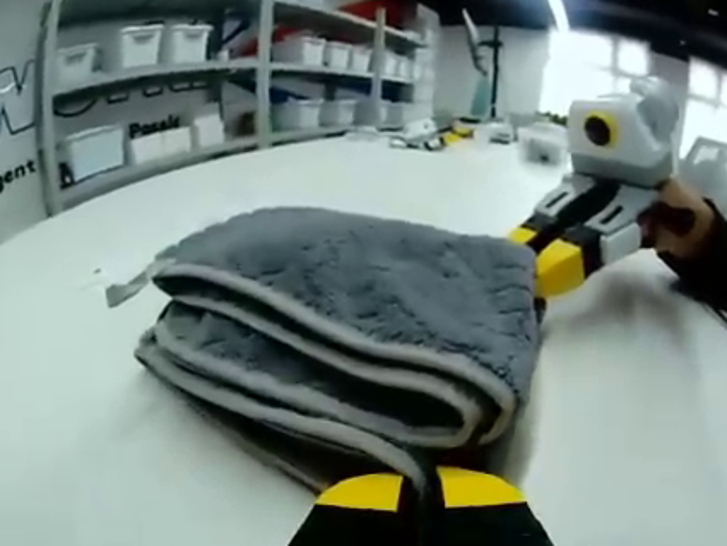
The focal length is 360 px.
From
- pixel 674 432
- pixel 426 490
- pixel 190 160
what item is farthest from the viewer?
pixel 190 160

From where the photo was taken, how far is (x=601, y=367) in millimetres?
193

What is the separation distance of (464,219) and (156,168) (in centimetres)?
223.9

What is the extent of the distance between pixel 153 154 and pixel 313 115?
4.876 feet

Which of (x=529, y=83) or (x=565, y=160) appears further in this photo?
(x=529, y=83)

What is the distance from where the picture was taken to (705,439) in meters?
0.12

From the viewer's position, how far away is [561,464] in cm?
13.3

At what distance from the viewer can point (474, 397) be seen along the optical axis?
0.10m

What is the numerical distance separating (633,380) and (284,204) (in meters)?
0.49

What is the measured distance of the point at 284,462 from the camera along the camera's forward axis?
13.2cm

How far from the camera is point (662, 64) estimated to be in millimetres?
3664

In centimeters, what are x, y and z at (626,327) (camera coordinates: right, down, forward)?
(20.7, 4.0, 23.1)

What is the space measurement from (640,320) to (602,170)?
130mm

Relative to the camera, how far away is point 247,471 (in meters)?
0.14

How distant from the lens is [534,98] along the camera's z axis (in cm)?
511.1

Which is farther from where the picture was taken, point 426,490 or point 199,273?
point 199,273

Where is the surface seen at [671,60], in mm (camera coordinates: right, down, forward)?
(4763, -3724, 3542)

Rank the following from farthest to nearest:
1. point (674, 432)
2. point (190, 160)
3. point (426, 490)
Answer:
point (190, 160), point (674, 432), point (426, 490)

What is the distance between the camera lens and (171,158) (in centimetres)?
208.1

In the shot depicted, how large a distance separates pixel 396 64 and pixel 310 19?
1.38 metres

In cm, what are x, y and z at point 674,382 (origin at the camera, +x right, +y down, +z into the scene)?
(20.7, 7.0, 16.9)

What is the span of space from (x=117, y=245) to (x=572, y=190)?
21.15 inches

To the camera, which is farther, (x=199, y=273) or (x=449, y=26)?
(x=449, y=26)
